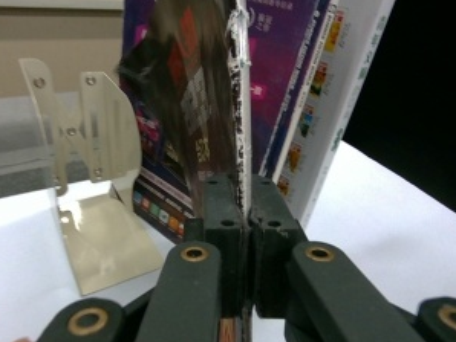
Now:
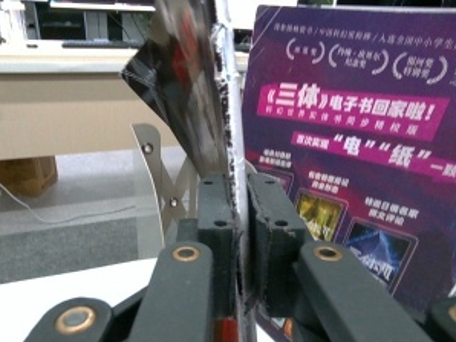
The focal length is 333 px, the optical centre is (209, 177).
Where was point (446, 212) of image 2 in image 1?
[256, 120]
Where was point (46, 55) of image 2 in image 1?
out of view
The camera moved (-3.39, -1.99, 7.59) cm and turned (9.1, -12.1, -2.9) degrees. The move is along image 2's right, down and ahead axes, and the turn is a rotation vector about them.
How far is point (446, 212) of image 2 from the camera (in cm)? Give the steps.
Match in image 1: (256, 120)
Lens distortion: small
With the camera's turn undone = (256, 120) rotated by (-9.1, 12.1, 2.9) degrees = (332, 176)
Parallax in x = 332 − 446 = -114 px
Pixels from centre = 332 − 209 = 123 px
Depth = (focal length × move right − pixels from centre × move ahead) / parallax = (333 × (-3.39) − 123 × 7.59) / (-114) = (-1128.87 − 933.57) / (-114) = -2062.44 / (-114) = 18.1 cm
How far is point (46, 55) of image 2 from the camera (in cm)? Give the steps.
Match in image 1: out of view, so can't triangulate
Depth ≈ 124.5 cm
